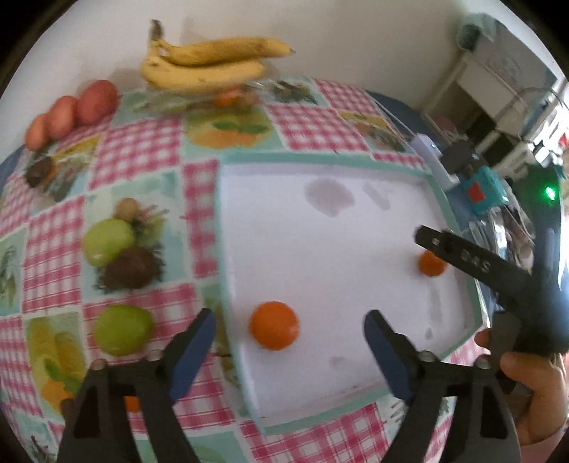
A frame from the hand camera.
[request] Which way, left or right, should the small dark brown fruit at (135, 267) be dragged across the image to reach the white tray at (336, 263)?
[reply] right
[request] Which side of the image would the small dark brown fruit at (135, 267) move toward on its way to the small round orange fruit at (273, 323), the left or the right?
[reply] right
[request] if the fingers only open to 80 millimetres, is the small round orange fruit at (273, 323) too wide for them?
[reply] No
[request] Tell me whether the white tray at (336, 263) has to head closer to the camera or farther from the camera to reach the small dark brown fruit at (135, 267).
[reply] closer
